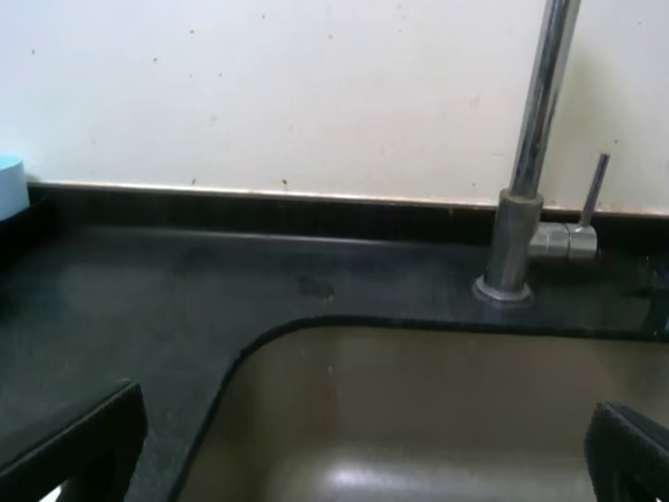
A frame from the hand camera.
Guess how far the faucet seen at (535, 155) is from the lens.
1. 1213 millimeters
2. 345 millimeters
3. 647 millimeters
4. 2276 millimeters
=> 2. 345 millimeters
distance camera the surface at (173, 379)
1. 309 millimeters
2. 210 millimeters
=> 1. 309 millimeters
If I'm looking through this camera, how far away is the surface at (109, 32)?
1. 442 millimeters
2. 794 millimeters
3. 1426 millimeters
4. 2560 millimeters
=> 1. 442 millimeters
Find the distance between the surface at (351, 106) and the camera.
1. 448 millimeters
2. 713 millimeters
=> 1. 448 millimeters
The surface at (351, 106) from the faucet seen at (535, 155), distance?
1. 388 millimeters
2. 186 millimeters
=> 2. 186 millimeters
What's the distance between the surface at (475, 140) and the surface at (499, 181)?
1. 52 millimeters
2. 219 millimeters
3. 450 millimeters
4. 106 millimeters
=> 1. 52 millimeters
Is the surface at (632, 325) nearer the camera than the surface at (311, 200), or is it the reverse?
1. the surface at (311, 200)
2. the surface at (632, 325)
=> 2. the surface at (632, 325)
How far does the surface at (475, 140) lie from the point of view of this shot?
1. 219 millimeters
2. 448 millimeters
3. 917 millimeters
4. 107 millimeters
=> 2. 448 millimeters
